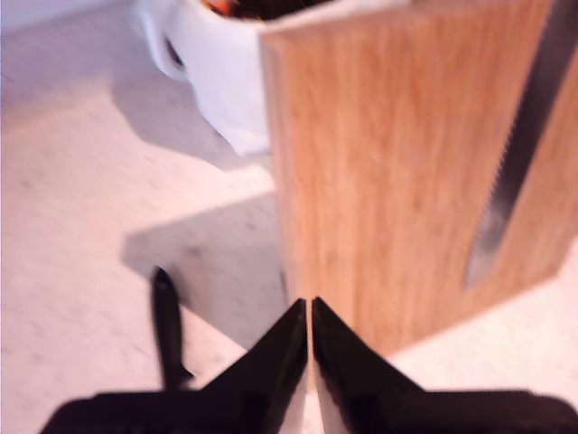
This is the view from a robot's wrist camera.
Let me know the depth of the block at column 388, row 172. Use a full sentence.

From where the picture was taken, the block at column 388, row 172 is about 221 mm away.

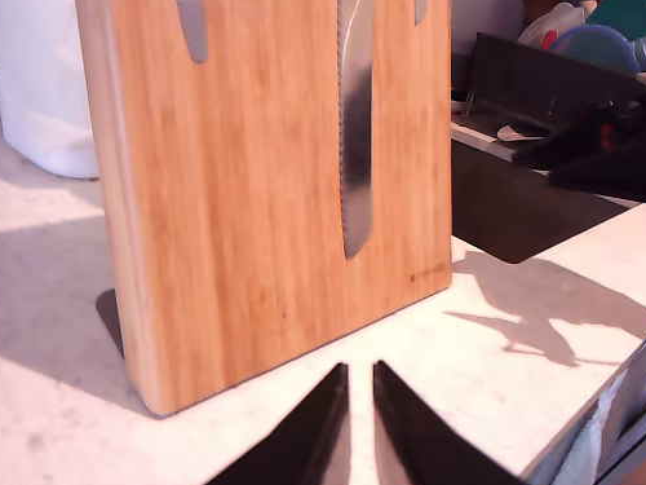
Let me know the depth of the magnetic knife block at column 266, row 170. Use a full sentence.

From where the picture was taken, the magnetic knife block at column 266, row 170 is about 331 mm away.

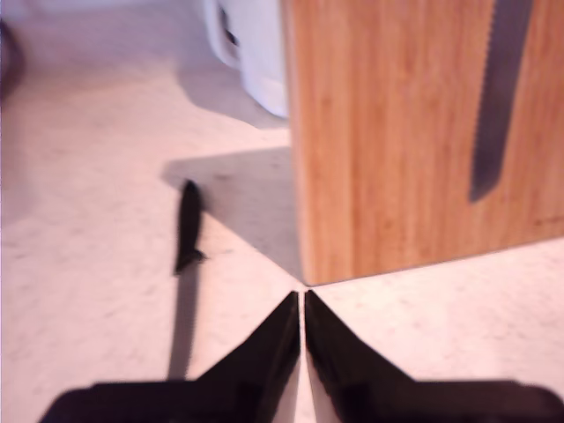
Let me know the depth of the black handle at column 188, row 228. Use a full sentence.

From where the picture was taken, the black handle at column 188, row 228 is about 362 mm away.

